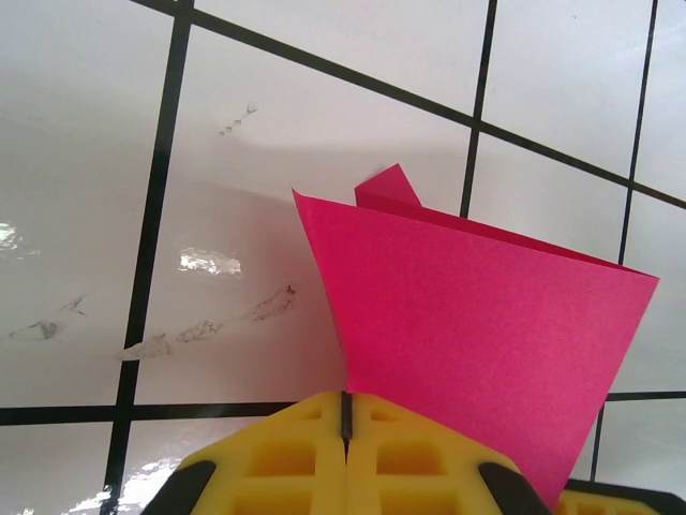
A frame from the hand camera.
Query: Tell me the distance from the viewpoint to the folded paper @ 481,322. Tell me briefly.
Result: Its depth is about 10.8 centimeters.
Query: Please compare pixel 427,100 and pixel 453,420 and say which is nearer to the camera. Tell me briefly.
Result: Pixel 453,420 is in front.
Query: Estimate depth: pixel 652,473. Tell me briefly.
Result: 21.9 centimeters.
Query: depth check: pixel 606,327 vs pixel 277,469, which is farther
Tell me briefly.
Result: Pixel 606,327, I'd say.
